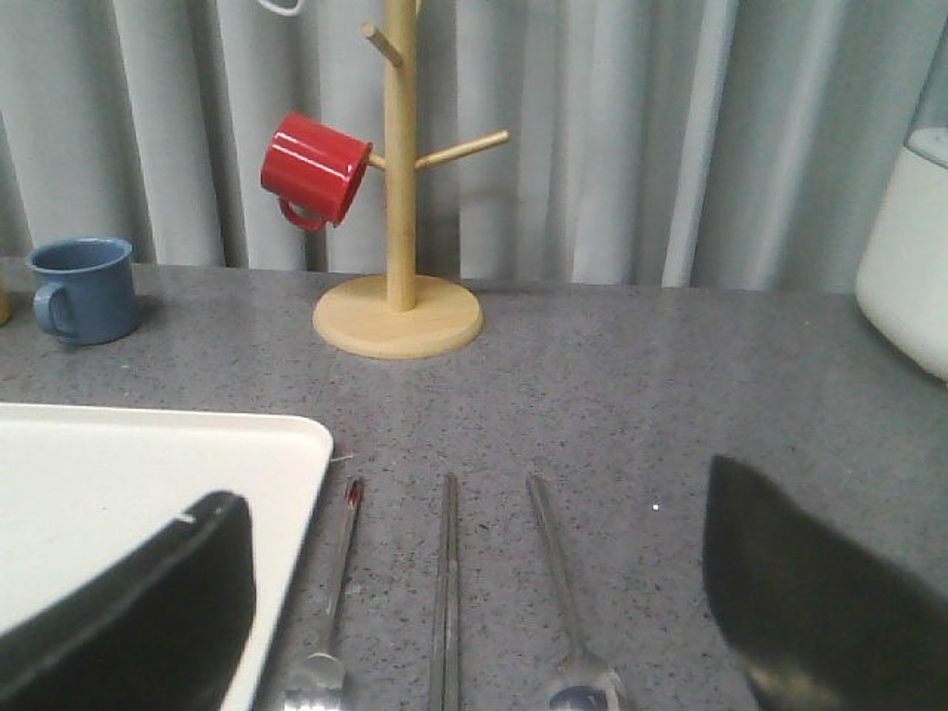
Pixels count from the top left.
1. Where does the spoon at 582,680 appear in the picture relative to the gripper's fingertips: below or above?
below
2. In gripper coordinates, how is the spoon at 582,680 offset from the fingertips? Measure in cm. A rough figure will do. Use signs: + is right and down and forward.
5, 19, 16
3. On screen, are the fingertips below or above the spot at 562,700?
above
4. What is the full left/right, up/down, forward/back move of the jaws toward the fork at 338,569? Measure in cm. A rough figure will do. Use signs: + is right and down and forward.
-7, 18, 22
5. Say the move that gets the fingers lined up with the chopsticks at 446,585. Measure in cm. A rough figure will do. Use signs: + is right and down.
-2, 18
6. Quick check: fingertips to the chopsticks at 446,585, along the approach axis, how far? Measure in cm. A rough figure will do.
21
